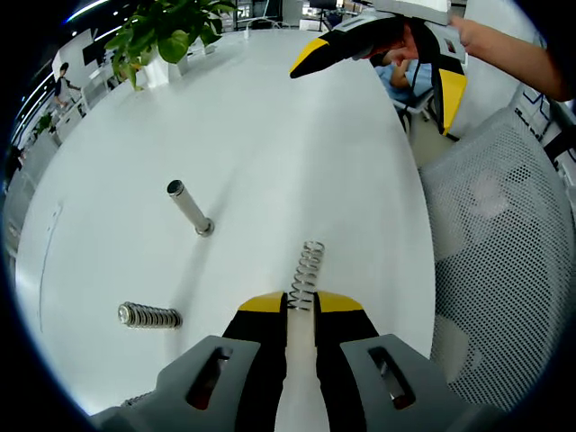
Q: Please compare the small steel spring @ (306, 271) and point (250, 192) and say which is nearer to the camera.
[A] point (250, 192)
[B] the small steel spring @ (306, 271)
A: B
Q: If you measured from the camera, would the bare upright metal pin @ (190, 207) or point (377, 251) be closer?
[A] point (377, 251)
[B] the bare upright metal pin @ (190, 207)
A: B
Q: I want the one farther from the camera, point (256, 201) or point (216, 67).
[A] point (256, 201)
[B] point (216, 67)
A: B
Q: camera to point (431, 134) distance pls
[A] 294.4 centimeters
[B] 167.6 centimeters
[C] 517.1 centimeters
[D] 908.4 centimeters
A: B
